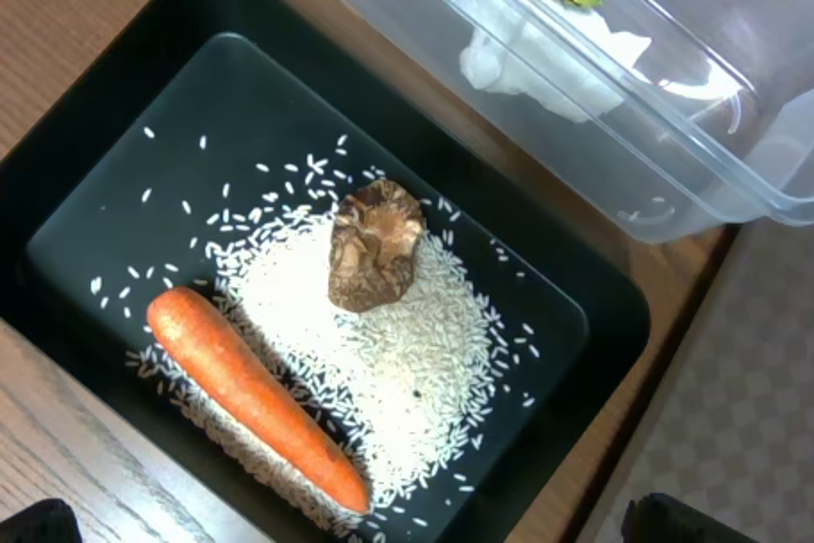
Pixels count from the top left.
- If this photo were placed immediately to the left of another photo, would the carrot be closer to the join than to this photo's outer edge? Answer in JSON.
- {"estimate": "no"}
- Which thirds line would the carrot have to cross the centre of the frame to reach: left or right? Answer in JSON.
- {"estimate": "right"}
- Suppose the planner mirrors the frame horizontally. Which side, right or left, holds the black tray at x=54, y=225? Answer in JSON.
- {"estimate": "right"}
